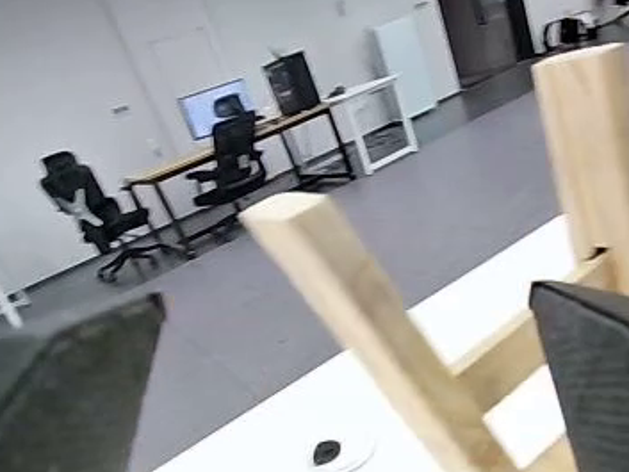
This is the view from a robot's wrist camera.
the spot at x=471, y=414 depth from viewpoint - 206 mm
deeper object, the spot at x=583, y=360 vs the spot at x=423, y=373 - the spot at x=423, y=373
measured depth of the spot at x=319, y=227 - 178 mm
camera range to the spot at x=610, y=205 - 250 mm
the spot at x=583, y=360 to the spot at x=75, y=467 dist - 73 mm
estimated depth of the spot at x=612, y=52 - 232 mm
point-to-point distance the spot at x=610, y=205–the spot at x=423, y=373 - 127 mm
